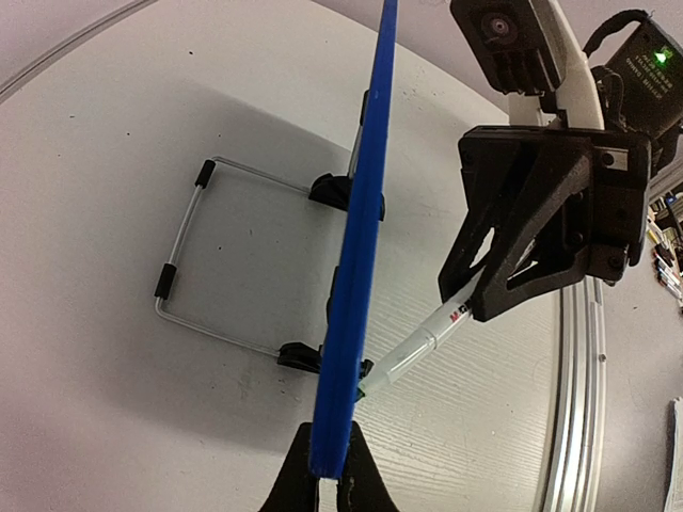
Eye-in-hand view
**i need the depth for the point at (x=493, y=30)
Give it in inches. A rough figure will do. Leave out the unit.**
5

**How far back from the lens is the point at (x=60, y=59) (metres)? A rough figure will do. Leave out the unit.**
0.32

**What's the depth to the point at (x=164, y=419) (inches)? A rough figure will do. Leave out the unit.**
8

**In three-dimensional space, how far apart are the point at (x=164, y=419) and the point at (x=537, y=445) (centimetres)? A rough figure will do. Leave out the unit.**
35

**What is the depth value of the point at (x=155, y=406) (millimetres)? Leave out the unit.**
214

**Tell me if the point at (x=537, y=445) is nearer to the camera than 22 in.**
Yep.

